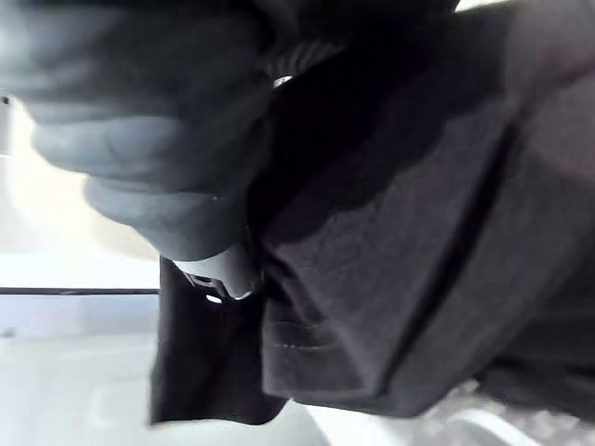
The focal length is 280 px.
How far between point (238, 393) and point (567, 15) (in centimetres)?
14.6

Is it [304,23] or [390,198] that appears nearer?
[304,23]

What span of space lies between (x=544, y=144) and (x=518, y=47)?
0.03 metres

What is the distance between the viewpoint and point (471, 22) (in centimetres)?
7.5

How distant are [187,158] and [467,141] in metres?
0.08

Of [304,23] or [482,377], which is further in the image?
[482,377]

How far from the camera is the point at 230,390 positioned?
0.10 metres

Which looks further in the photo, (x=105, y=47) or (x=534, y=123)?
(x=534, y=123)

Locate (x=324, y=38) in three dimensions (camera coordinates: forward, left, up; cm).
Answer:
(6.7, -0.8, 4.6)

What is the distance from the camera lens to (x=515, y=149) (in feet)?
0.26

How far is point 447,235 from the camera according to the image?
0.09m

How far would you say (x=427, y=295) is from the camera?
0.09 metres

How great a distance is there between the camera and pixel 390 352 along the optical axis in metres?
0.10

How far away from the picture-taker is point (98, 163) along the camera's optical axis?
0.06 m

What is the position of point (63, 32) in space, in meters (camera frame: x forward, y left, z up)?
(0.041, 0.034, 0.030)

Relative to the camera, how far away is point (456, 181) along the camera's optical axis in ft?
0.28

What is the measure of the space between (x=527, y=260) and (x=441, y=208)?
0.091 feet

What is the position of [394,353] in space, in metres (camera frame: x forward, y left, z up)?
(0.095, -0.035, -0.041)

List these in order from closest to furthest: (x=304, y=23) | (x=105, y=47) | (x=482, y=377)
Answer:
(x=105, y=47) < (x=304, y=23) < (x=482, y=377)

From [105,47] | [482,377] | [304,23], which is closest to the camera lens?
[105,47]

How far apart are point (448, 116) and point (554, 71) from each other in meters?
0.03

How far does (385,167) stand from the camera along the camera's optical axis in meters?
0.09

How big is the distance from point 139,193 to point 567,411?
13.8 cm
